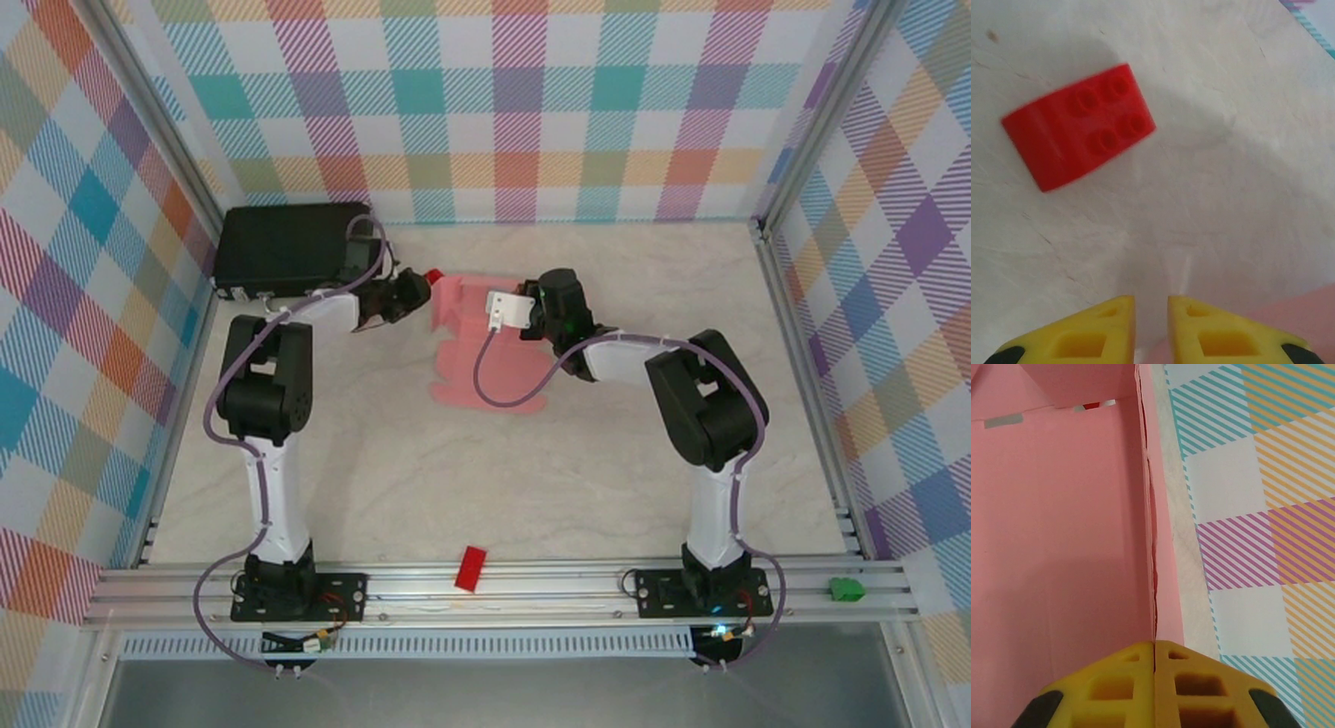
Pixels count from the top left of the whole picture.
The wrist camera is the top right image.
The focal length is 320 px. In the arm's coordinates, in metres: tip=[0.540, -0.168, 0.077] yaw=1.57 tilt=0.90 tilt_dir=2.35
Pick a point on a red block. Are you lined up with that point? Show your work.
Red block: pixel (1079, 126)
Going straight down, the gripper lands at: (1069, 290)
Offset right in the image ≈ -0.009 m, ignoring height (the point only appears right of the landing spot because of the viewpoint)
Offset up in the image ≈ 0.062 m
Image right, in the arm's axes = (cos(yaw), sin(yaw)) = (cos(1.57), sin(1.57)) = (0.001, 1.000)
Image up, in the arm's axes = (-sin(yaw), cos(yaw)) = (-1.000, 0.001)
Move = offset right × image right + offset up × image up = -0.009 × (0.001, 1.000) + 0.062 × (-1.000, 0.001) = (-0.062, -0.009) m
Goal = tip + move = (0.540, -0.168) + (-0.062, -0.009) = (0.478, -0.177) m
Length of the move = √((-0.062)² + (-0.009)²) = 0.063 m
Lined up (within 0.02 m)? 0.063 ≥ 0.02, so no
